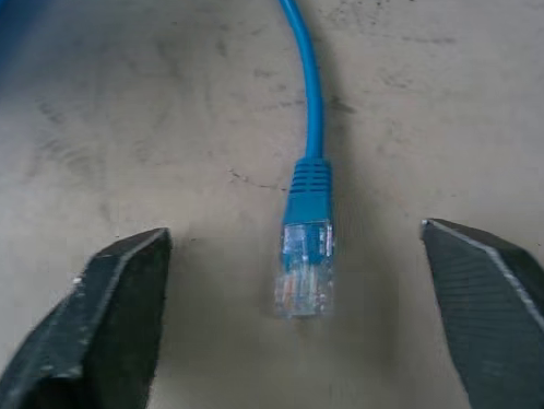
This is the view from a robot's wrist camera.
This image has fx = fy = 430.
Quick sanity check: the surface at x=185, y=407 more than 200 millimetres out from the camera? (Y/N)
N
Quick sanity check: the surface at x=540, y=37 more than 60 millimetres out from the camera? (Y/N)
Y
Quick sanity check: the surface at x=456, y=145 more than 200 millimetres out from the camera? (Y/N)
N
Quick sanity check: the surface at x=364, y=304 more than 170 millimetres out from the camera? (Y/N)
N
Quick sanity check: the surface at x=298, y=261 more than 55 millimetres out from the camera? (Y/N)
Y
Quick sanity check: the surface at x=411, y=393 more than 200 millimetres out from the camera? (Y/N)
N
